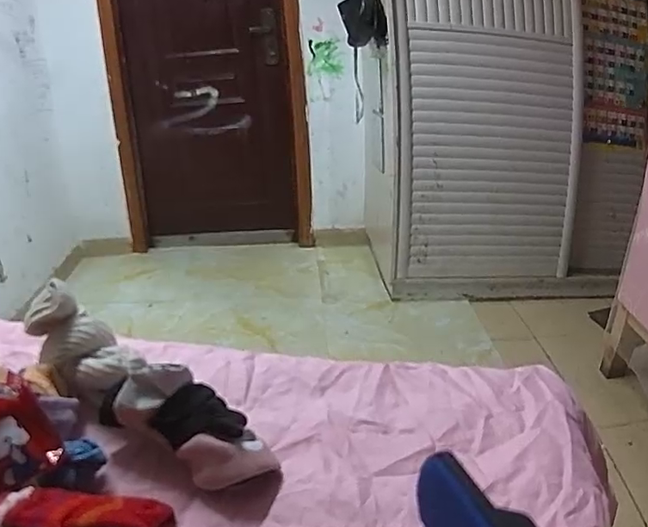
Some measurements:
What is the depth value of pixel (243,152)?
2.50 metres
Which of pixel (222,374) and pixel (116,269) is the camera farther from?
Pixel (116,269)
Does the camera see pixel (583,520) from a shorter distance than pixel (569,294)? True or false?
True
